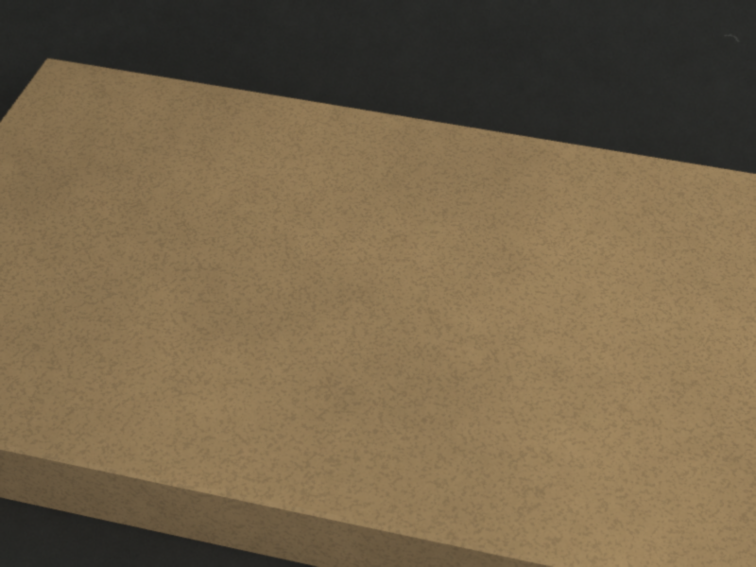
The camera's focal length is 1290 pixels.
Given pixel x=723, y=185 and pixel x=702, y=489, return the one farther from the camera.
pixel x=723, y=185

Looking at this photo, is pixel x=197, y=451 farther from the camera than pixel x=607, y=66?
no

Is pixel x=707, y=111 less than 30 inches from the camera?
yes

How far does the camera sit from pixel x=323, y=522?
about 10.6 inches

what depth is pixel x=149, y=205 at
about 13.2 inches

I'm wondering how far pixel x=702, y=489 is from pixel x=149, y=205.
about 6.1 inches

